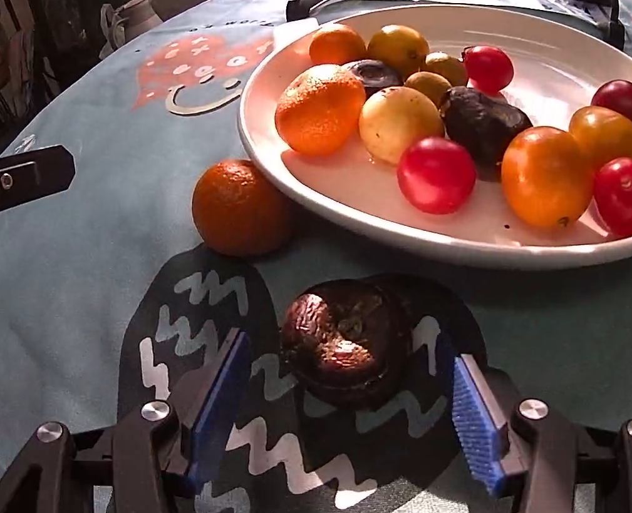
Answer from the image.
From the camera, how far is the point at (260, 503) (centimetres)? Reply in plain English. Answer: Depth: 10.6 cm.
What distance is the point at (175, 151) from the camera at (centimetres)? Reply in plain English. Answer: About 23.6 cm from the camera.
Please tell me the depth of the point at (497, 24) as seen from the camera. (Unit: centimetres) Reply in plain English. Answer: It's roughly 23.3 cm from the lens.
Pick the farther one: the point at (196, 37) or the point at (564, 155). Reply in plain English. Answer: The point at (196, 37) is the farther one.
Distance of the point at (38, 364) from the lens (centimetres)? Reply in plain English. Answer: Depth: 15.4 cm.
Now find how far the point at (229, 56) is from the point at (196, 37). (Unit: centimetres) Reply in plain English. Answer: Best guess: 9.2 cm.
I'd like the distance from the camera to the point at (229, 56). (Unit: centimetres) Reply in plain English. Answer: The depth is 31.8 cm.
